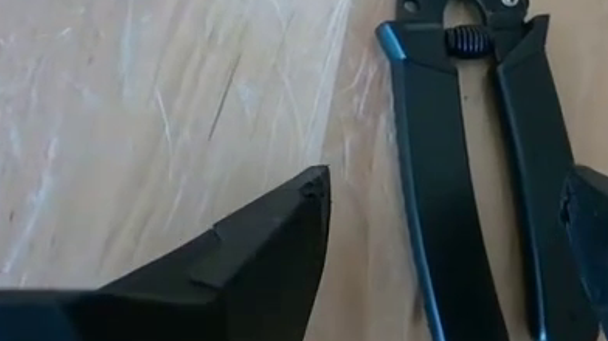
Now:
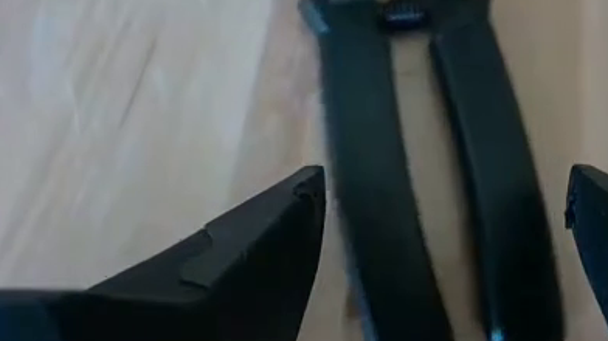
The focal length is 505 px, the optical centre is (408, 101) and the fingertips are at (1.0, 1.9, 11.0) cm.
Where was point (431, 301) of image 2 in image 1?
[489, 303]
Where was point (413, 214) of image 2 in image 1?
[475, 225]
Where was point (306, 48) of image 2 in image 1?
[378, 68]
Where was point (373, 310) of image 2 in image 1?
[439, 312]
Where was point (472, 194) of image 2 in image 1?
[521, 206]
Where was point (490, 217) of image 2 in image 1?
[536, 228]
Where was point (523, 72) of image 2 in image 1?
[569, 101]
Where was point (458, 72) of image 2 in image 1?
[518, 101]
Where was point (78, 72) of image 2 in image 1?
[167, 83]
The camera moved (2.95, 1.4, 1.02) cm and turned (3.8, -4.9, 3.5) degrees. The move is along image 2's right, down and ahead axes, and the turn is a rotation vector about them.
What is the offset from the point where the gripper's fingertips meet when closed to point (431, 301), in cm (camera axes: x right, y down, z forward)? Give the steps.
Match in image 1: (489, 303)
Lens distortion: small
With the camera's turn undone = (489, 303) rotated by (-3.8, 4.9, -3.5) degrees = (551, 340)
Disparity in x = 551 - 431 = 120 px
Pixels from centre = 551 - 408 = 143 px
Depth = (focal length * move right - pixels from centre * move ahead) / disparity = (505 * 2.95 - 143 * 1.02) / 120 = (1489.75 - 145.86) / 120 = 1343.89 / 120 = 11.2 cm
Right of the camera = (x - centre x) * depth / focal length = (431 - 408) * 11.2 / 505 = 0.5 cm
Down from the camera = (y - centre y) * depth / focal length = (301 - 101) * 11.2 / 505 = 4.4 cm
Offset = (right, down, depth) - fingertips = (0.5, 4.4, 11.2) - (1.0, 1.9, 11.0) = (-0.5, 2.5, 0.2) cm
Between the fingers? no
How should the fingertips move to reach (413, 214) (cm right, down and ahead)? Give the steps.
Match in image 1: (475, 225)
Lens distortion: small
With the camera's turn undone = (475, 225) rotated by (-3.8, 4.9, -3.5) degrees = (530, 258)
Disparity in x = 530 - 413 = 117 px
Pixels from centre = 530 - 408 = 122 px
Depth = (focal length * move right - pixels from centre * move ahead) / disparity = (505 * 2.95 - 122 * 1.02) / 117 = (1489.75 - 124.44) / 117 = 1365.31 / 117 = 11.7 cm
Right of the camera = (x - centre x) * depth / focal length = (413 - 408) * 11.7 / 505 = 0.1 cm
Down from the camera = (y - centre y) * depth / focal length = (214 - 101) * 11.7 / 505 = 2.6 cm
Offset = (right, down, depth) - fingertips = (0.1, 2.6, 11.7) - (1.0, 1.9, 11.0) = (-0.9, 0.7, 0.7) cm
Between the fingers? yes
